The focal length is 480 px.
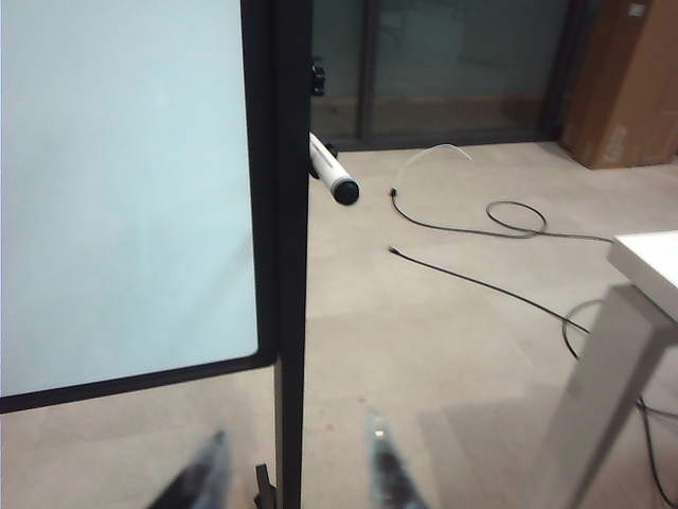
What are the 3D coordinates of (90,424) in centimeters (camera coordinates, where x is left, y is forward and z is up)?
(58.1, 110.5, -39.2)

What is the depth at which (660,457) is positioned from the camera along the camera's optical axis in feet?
3.602

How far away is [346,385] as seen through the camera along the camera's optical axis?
1.195 metres

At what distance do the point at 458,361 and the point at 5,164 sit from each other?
1183mm

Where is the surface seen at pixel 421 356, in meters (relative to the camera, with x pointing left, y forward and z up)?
(-0.204, 1.290, -0.278)

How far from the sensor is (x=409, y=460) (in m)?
1.032

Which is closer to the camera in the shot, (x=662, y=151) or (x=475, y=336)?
(x=475, y=336)

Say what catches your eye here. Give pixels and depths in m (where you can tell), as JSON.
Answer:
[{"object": "white table leg", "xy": [593, 391], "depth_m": 0.464}, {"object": "thin white cable", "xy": [445, 145]}, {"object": "pen", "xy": [332, 175], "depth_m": 0.273}, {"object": "whiteboard", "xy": [127, 191], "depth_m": 0.289}]

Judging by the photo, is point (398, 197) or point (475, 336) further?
point (398, 197)

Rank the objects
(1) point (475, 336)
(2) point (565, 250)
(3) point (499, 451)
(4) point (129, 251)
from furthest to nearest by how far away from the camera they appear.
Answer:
(2) point (565, 250), (1) point (475, 336), (3) point (499, 451), (4) point (129, 251)

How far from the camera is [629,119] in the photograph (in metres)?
2.308

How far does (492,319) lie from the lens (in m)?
1.435

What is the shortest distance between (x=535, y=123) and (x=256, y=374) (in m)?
2.100

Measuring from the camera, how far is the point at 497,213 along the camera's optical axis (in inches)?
78.69

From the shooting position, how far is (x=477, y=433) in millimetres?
1099

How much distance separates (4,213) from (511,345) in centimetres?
129.2

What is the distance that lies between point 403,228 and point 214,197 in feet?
5.168

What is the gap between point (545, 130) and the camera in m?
2.611
